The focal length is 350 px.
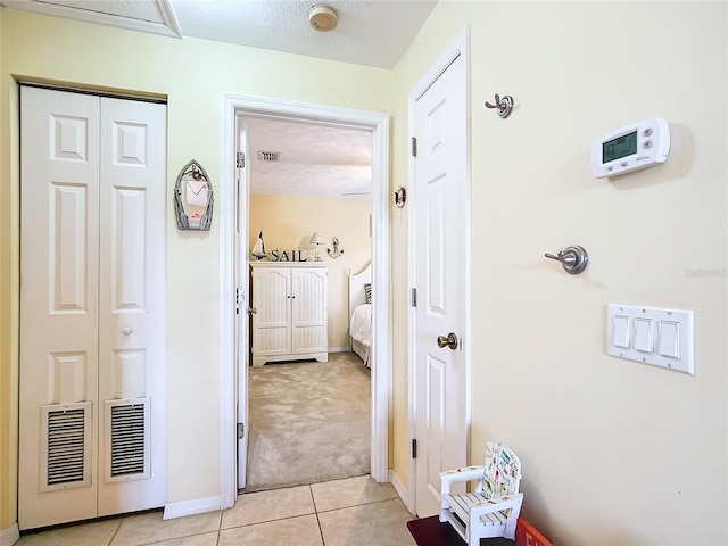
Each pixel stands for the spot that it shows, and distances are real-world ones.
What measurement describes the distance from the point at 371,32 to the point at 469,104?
31.0 inches

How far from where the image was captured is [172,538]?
1.59 meters

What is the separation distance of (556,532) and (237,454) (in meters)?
1.60

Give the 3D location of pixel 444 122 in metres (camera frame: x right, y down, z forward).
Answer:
(0.35, -0.65, 1.49)

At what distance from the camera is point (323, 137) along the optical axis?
300cm

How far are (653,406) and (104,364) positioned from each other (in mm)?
2133

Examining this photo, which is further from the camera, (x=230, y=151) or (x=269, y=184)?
(x=269, y=184)

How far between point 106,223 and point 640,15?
2111mm

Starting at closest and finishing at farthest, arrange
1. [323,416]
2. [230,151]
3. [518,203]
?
1. [518,203]
2. [230,151]
3. [323,416]

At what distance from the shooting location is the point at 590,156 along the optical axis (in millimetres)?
792

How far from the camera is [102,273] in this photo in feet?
5.63

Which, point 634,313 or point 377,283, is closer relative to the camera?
point 634,313

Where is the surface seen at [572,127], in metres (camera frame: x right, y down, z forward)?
(0.51, -0.36, 0.85)

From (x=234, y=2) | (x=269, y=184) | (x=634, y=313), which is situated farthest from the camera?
(x=269, y=184)

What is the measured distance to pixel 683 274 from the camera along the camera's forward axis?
0.63 meters

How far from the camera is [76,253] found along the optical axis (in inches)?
66.3

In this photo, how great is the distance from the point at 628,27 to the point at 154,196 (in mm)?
1924

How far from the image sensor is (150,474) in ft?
5.79

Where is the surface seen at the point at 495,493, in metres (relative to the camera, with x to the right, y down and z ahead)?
(0.39, 0.65, 1.02)

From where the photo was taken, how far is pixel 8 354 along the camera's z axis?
5.14 feet

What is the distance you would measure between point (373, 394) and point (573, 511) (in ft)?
4.27

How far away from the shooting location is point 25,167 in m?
1.62

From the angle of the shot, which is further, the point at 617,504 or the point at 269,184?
the point at 269,184
